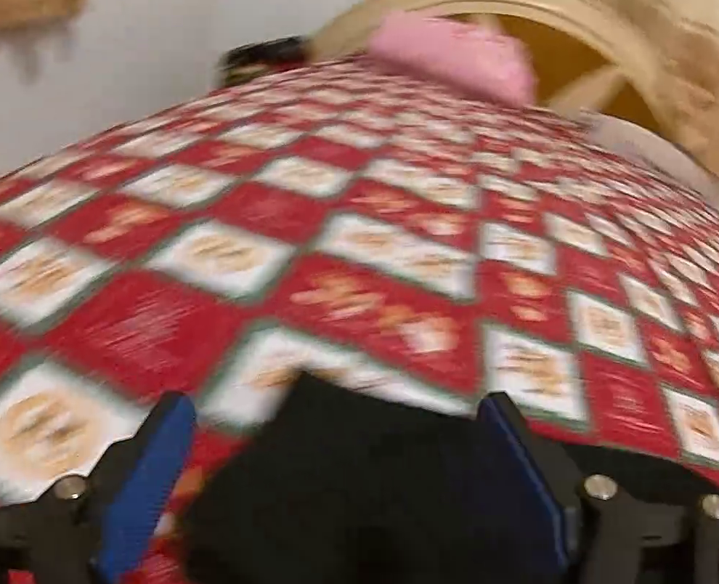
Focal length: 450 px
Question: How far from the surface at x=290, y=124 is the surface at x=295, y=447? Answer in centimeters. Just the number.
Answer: 54.2

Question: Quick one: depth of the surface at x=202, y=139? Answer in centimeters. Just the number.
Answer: 52.2

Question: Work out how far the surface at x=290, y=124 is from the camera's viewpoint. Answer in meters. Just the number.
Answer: 0.628

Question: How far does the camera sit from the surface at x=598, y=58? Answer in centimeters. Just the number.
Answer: 148.0

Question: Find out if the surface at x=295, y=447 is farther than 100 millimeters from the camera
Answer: yes

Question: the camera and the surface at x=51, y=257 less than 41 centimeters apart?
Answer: yes

